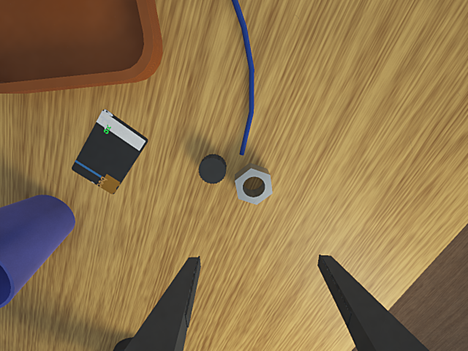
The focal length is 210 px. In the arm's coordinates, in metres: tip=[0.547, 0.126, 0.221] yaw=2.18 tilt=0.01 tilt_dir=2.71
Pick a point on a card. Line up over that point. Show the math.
Card: pixel (109, 152)
Where the gripper would land: (246, 180)
Error right in the picture ≈ -0.155 m
Error up in the picture ≈ 0.037 m
Picture right, in the arm's axes = (cos(yaw), sin(yaw)) = (cos(2.18), sin(2.18)) = (-0.572, 0.820)
Picture up, in the arm's axes = (-sin(yaw), cos(yaw)) = (-0.820, -0.572)
Move = error right × picture right + error up × picture up = -0.155 × (-0.572, 0.820) + 0.037 × (-0.820, -0.572) = (0.058, -0.148) m
New position = tip + move = (0.547, 0.126) + (0.058, -0.148) = (0.605, -0.022) m
Length of the move = √(0.058² + (-0.148)²) = 0.159 m
Lined up to begin with (within 0.02 m)? 0.159 ≥ 0.02, so no
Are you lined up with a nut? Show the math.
Nut: pixel (253, 193)
Where the gripper would land: (246, 180)
Error right in the picture ≈ 0.007 m
Error up in the picture ≈ -0.014 m
Picture right, in the arm's axes = (cos(yaw), sin(yaw)) = (cos(2.18), sin(2.18)) = (-0.572, 0.820)
Picture up, in the arm's axes = (-sin(yaw), cos(yaw)) = (-0.820, -0.572)
Move = error right × picture right + error up × picture up = 0.007 × (-0.572, 0.820) + (-0.014) × (-0.820, -0.572) = (0.007, 0.014) m
New position = tip + move = (0.547, 0.126) + (0.007, 0.014) = (0.554, 0.140) m
Length of the move = √(0.007² + 0.014²) = 0.016 m
Lined up (within 0.02 m)? 0.016 < 0.02, so yes
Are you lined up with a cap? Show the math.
Cap: pixel (212, 169)
Where the gripper would land: (246, 180)
Error right in the picture ≈ -0.037 m
Error up in the picture ≈ 0.020 m
Picture right, in the arm's axes = (cos(yaw), sin(yaw)) = (cos(2.18), sin(2.18)) = (-0.572, 0.820)
Picture up, in the arm's axes = (-sin(yaw), cos(yaw)) = (-0.820, -0.572)
Move = error right × picture right + error up × picture up = -0.037 × (-0.572, 0.820) + 0.020 × (-0.820, -0.572) = (0.005, -0.042) m
New position = tip + move = (0.547, 0.126) + (0.005, -0.042) = (0.552, 0.084) m
Length of the move = √(0.005² + (-0.042)²) = 0.042 m
Lined up (within 0.02 m)? 0.042 ≥ 0.02, so no
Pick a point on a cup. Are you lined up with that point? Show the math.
Cup: pixel (29, 239)
Where the gripper would land: (246, 180)
Error right in the picture ≈ -0.212 m
Error up in the picture ≈ -0.031 m
Picture right, in the arm's axes = (cos(yaw), sin(yaw)) = (cos(2.18), sin(2.18)) = (-0.572, 0.820)
Picture up, in the arm's axes = (-sin(yaw), cos(yaw)) = (-0.820, -0.572)
Move = error right × picture right + error up × picture up = -0.212 × (-0.572, 0.820) + (-0.031) × (-0.820, -0.572) = (0.147, -0.156) m
New position = tip + move = (0.547, 0.126) + (0.147, -0.156) = (0.694, -0.030) m
Length of the move = √(0.147² + (-0.156)²) = 0.214 m
Lined up (within 0.02 m)? 0.214 ≥ 0.02, so no
